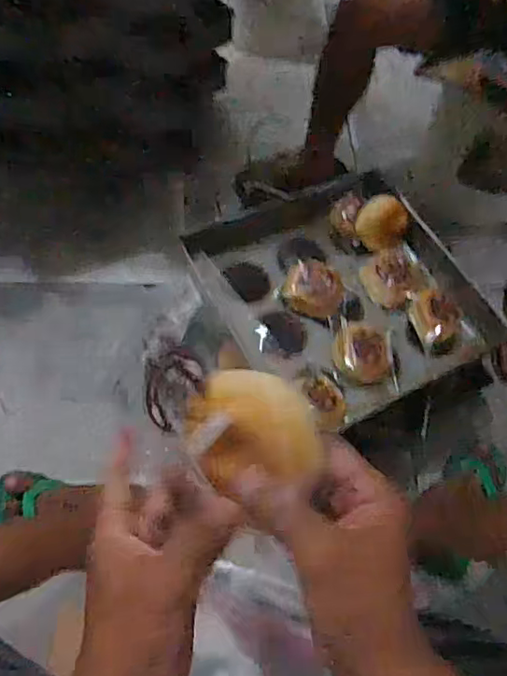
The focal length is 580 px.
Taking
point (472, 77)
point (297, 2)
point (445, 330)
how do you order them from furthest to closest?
point (297, 2), point (472, 77), point (445, 330)

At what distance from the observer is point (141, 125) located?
1242 millimetres

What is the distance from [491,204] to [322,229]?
47.6cm

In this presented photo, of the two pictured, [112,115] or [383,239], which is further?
[112,115]

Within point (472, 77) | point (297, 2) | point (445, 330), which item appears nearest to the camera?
point (445, 330)

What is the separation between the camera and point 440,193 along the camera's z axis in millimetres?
1384

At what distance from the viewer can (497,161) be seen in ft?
4.04

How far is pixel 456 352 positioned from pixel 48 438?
701 mm

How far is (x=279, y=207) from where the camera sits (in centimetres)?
111.3

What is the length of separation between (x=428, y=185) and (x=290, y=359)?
0.70 metres

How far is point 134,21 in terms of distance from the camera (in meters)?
1.19

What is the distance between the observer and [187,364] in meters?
0.36

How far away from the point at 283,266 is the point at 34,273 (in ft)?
1.67

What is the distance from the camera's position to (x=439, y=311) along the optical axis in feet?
3.16

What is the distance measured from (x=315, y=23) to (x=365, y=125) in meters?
0.32

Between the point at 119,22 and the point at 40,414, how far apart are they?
0.79 m

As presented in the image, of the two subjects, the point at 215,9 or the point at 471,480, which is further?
the point at 215,9

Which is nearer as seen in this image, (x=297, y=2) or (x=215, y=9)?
(x=215, y=9)

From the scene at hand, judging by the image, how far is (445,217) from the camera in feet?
4.57

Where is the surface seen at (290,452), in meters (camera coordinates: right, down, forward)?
(0.022, 0.067, 0.334)

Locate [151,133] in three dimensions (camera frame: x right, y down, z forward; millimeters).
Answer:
(-215, -438, 1254)

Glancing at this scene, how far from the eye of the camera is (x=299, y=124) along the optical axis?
4.760ft

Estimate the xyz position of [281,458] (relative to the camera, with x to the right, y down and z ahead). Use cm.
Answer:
(1.7, 7.0, 33.3)
